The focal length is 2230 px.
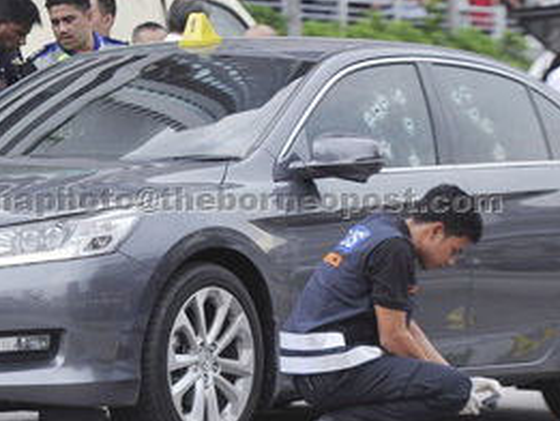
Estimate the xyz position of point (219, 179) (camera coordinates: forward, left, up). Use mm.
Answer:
(8763, 236, 122)

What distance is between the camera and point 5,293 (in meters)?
8.00

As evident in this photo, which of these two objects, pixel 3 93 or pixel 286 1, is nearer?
pixel 3 93

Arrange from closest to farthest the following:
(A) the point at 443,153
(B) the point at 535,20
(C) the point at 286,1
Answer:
(A) the point at 443,153 < (B) the point at 535,20 < (C) the point at 286,1

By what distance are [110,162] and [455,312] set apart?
1.82 meters

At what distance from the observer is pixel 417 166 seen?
9788mm

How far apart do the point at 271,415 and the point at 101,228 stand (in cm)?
290

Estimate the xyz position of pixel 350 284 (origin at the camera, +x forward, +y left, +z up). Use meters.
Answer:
(8.62, -0.27, -0.29)

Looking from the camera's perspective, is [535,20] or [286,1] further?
[286,1]

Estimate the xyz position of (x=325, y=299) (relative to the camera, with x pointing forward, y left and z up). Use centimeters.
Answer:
(863, -17, -34)

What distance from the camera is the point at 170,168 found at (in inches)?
343

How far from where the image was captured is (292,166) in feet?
29.4

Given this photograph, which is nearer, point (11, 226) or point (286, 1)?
point (11, 226)

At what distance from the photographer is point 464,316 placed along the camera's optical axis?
387 inches

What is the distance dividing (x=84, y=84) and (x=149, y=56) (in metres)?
0.32

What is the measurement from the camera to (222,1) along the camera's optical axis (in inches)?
682

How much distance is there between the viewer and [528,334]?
33.4 feet

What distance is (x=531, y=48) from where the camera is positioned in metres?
33.4

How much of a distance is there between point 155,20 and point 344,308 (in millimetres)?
8664

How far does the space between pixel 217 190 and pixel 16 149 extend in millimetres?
1053

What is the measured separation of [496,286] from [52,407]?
2.59m

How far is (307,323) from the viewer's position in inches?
340

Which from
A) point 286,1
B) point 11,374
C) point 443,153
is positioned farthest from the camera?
point 286,1
